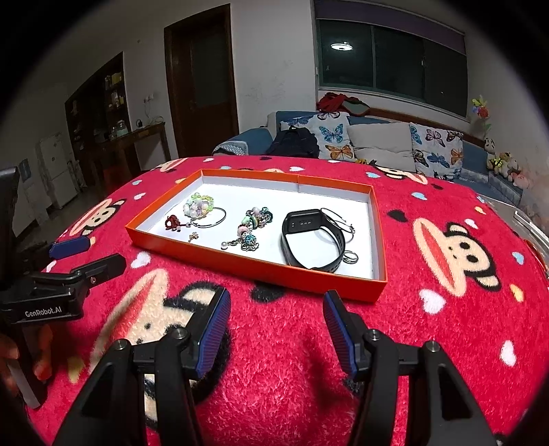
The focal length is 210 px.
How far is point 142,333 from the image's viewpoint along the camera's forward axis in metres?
0.143

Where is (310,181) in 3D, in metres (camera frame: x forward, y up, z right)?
(0.314, 0.086, 0.054)

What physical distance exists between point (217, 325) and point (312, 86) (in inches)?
83.02

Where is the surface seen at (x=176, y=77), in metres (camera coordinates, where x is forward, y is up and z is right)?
(1.717, 1.850, -1.147)

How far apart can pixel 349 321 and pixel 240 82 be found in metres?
2.263

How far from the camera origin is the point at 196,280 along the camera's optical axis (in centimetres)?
19.4

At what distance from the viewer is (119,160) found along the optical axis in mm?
1625

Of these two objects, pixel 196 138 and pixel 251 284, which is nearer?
pixel 251 284

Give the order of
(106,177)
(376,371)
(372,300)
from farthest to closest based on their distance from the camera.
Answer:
(106,177) → (372,300) → (376,371)

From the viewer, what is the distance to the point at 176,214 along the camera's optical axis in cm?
29.4

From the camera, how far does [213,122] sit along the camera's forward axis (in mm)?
2091

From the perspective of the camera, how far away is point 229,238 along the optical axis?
244 mm

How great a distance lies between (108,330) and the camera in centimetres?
13.9

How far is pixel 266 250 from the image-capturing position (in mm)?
226

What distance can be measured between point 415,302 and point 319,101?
206.7cm

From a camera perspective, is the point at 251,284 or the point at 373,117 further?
the point at 373,117

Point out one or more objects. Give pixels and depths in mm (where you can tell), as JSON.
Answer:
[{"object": "red monkey blanket", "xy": [445, 309], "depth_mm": 146}, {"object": "mixed bead bracelet", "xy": [256, 223]}, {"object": "small ring", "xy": [350, 257]}, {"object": "pastel bead bracelet", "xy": [199, 208]}, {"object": "black smart band", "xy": [313, 240]}, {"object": "red knot charm", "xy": [173, 222], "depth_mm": 258}]

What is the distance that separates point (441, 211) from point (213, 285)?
1.202 ft
